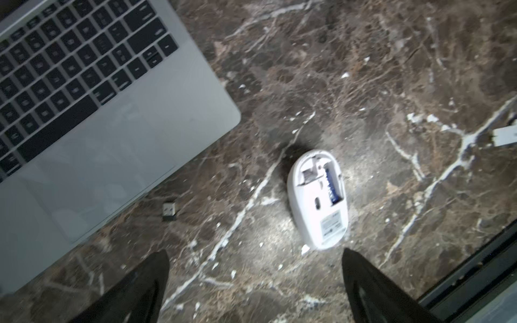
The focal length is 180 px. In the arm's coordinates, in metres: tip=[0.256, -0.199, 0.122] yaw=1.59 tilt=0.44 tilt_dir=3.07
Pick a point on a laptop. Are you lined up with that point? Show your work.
Laptop: at (98, 134)
Spot straight below the gripper: (249, 201)
Gap right in the image ≈ -0.155 m
Gap up in the image ≈ 0.070 m
Image right, in the arm's axes = (cos(yaw), sin(yaw)) = (cos(1.59), sin(1.59)) = (-0.019, 1.000)
Image up, in the arm's axes = (-sin(yaw), cos(yaw)) = (-1.000, -0.019)
Move = gap right * image right + gap up * image up = -0.155 * (-0.019, 1.000) + 0.070 * (-1.000, -0.019) = (-0.067, -0.156) m
New position = tip + move = (0.256, -0.199) + (-0.067, -0.156) = (0.189, -0.355) m
Distance to move = sqrt((-0.067)^2 + (-0.156)^2) = 0.170 m
Lined up (within 0.02 m)? 0.170 >= 0.02, so no
